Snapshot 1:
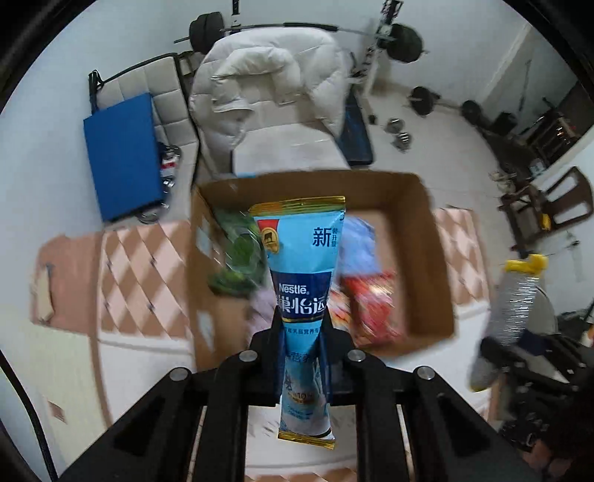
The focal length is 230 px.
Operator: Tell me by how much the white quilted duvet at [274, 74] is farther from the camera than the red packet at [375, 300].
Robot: 275 mm
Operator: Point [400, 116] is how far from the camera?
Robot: 1493 mm
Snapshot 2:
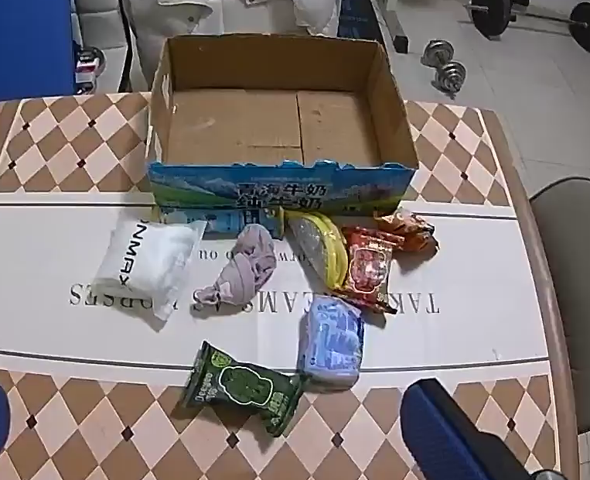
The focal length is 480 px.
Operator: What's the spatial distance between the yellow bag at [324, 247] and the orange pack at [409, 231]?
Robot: 115 mm
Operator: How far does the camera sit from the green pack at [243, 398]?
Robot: 464 mm
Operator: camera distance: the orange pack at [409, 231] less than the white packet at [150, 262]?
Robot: No
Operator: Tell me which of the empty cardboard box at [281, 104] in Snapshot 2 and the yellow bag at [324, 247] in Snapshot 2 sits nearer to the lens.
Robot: The yellow bag
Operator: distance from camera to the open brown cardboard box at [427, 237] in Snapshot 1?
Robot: 293 mm
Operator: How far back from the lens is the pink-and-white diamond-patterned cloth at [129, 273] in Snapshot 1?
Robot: 335 mm
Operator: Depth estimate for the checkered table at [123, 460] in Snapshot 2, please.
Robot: 446 mm
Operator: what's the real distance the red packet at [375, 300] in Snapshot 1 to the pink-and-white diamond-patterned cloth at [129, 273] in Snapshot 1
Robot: 419 mm
